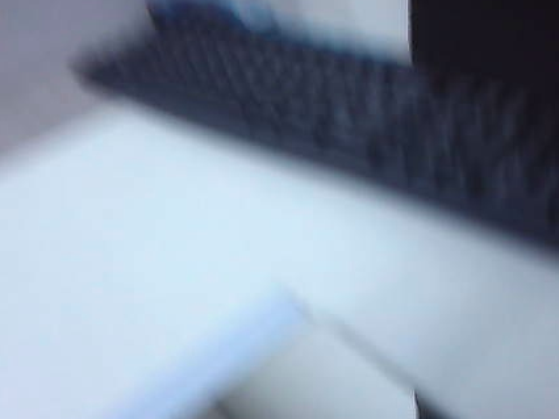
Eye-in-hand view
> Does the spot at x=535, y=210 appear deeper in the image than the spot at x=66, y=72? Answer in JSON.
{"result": false}
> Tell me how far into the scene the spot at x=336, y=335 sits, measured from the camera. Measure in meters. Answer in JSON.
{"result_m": 0.279}
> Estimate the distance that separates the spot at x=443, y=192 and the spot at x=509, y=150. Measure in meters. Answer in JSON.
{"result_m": 0.047}
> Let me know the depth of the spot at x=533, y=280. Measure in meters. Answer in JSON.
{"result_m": 0.286}
